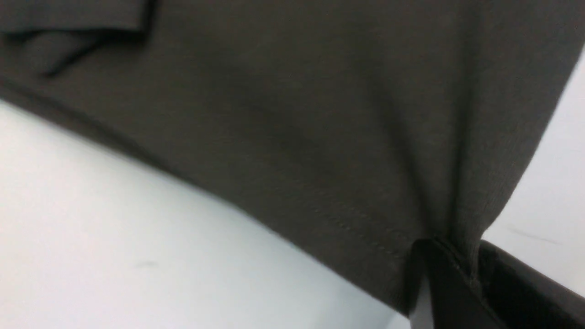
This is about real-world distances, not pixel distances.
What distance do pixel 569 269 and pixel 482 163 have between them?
0.086 metres

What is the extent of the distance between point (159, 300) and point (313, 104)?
138mm

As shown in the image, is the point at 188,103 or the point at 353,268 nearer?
the point at 353,268

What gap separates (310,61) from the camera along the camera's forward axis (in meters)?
0.213

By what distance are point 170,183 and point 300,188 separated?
73 mm

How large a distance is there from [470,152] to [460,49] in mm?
54

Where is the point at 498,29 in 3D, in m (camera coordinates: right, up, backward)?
(0.099, 0.068, -0.201)

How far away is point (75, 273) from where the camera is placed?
232 millimetres

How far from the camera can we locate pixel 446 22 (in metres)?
0.209

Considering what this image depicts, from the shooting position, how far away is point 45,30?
0.218m

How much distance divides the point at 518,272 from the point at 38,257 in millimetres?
239

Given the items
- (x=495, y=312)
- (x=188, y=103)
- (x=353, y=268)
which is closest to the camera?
(x=495, y=312)

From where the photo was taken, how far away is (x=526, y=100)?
19.5 centimetres

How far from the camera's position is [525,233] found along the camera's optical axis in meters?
0.217

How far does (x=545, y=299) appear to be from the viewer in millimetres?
89

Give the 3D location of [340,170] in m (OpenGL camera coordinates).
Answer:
(0.023, 0.000, -0.206)

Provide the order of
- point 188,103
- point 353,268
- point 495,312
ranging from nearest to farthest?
point 495,312 < point 353,268 < point 188,103

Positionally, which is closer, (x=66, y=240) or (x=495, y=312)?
(x=495, y=312)

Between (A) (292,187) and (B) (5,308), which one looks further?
(B) (5,308)

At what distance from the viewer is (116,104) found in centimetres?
22.0

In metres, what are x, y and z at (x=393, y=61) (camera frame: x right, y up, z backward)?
(0.050, 0.055, -0.209)

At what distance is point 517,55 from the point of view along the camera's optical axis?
0.196 meters

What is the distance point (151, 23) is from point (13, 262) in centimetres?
15.5
